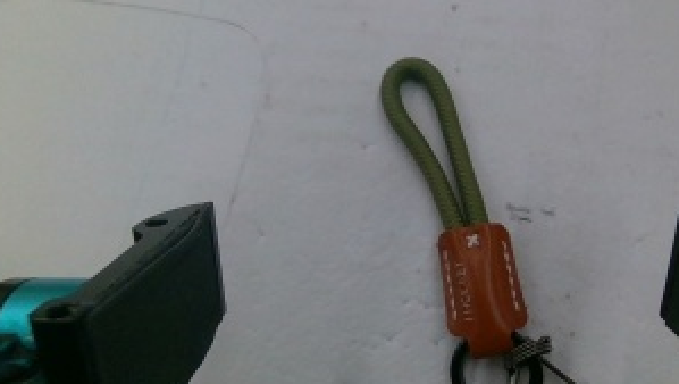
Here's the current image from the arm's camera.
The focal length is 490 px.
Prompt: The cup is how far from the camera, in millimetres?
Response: Not in the image.

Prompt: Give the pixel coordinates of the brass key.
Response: Brass key not visible.

